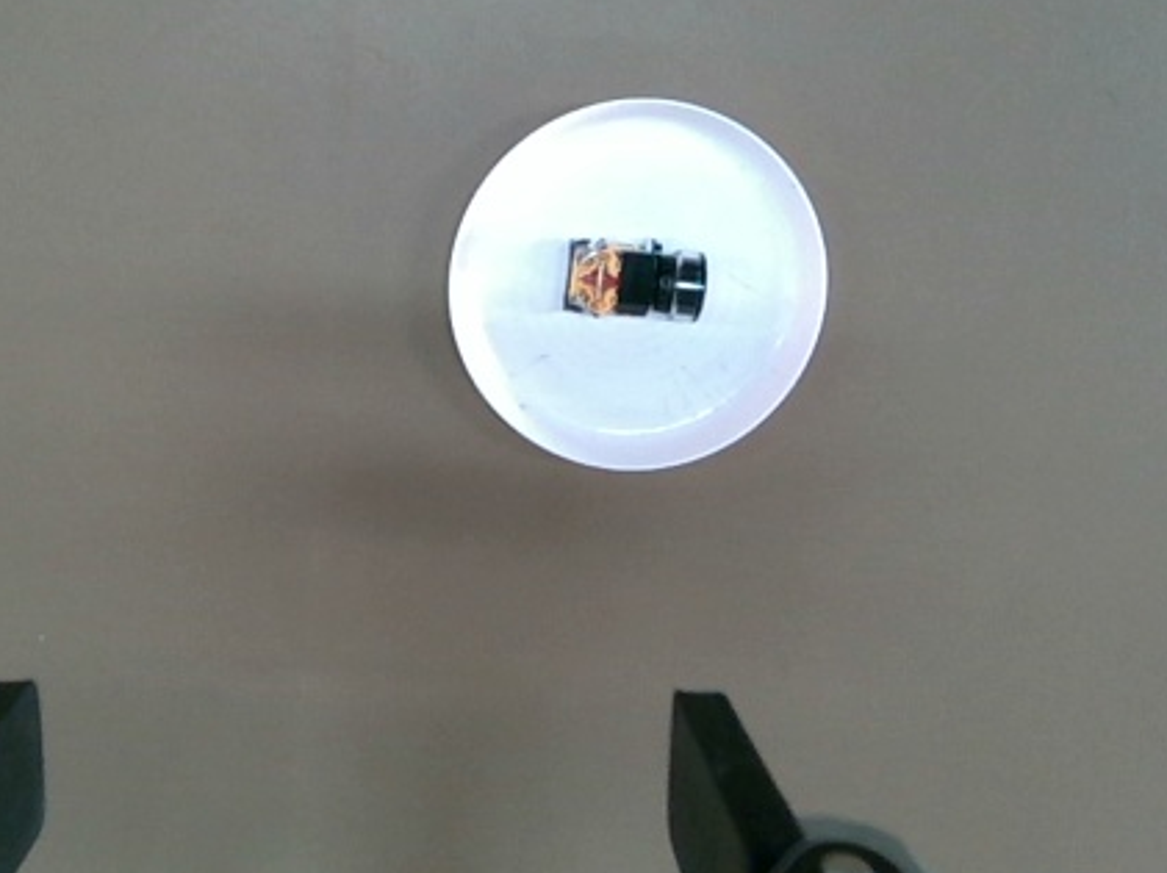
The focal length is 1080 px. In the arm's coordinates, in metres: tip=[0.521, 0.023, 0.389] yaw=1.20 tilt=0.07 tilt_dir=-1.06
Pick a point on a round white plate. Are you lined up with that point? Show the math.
Round white plate: pixel (616, 392)
Where the gripper would land: (441, 315)
Offset right in the picture ≈ 0.088 m
Offset up in the picture ≈ -0.040 m
Picture right, in the arm's axes = (cos(yaw), sin(yaw)) = (cos(1.20), sin(1.20)) = (0.362, 0.932)
Picture up, in the arm's axes = (-sin(yaw), cos(yaw)) = (-0.932, 0.362)
Move = offset right × picture right + offset up × picture up = 0.088 × (0.362, 0.932) + (-0.040) × (-0.932, 0.362) = (0.069, 0.068) m
Target = tip + move = (0.521, 0.023) + (0.069, 0.068) = (0.590, 0.091) m
Distance to move = √(0.069² + 0.068²) = 0.097 m
Lined up (within 0.02 m)? 0.097 ≥ 0.02, so no
